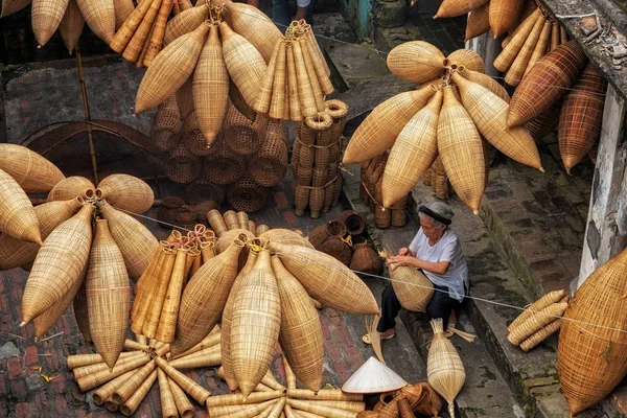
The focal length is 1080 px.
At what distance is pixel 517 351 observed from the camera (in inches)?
299

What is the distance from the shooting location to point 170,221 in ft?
30.8

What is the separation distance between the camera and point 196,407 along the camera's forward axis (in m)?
7.76

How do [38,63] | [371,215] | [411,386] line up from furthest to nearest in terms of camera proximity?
[38,63] → [371,215] → [411,386]

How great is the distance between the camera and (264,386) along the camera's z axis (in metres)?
7.62

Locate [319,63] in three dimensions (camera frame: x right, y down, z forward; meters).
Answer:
(0.03, -0.84, 6.25)

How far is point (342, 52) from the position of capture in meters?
11.8

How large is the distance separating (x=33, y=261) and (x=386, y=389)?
2.96 meters

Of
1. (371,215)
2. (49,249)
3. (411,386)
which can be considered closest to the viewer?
(49,249)

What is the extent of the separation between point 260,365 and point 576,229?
4.69 meters

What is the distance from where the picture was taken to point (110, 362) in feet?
16.9

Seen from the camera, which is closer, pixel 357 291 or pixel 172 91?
pixel 357 291

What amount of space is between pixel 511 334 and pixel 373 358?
995 mm

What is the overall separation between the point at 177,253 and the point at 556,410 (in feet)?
10.6

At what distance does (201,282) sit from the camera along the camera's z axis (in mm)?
4832

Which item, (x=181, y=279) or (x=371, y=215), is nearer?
(x=181, y=279)

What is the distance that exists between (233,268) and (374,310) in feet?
2.33

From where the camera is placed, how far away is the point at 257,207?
9797 millimetres

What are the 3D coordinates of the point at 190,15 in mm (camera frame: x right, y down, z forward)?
(-733, -1157, 6438)

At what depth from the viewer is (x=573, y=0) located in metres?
6.11

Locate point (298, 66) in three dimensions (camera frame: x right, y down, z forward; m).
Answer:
(-0.09, -0.81, 6.11)

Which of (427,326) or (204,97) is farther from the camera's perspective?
(427,326)

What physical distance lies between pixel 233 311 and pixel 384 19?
24.6 feet
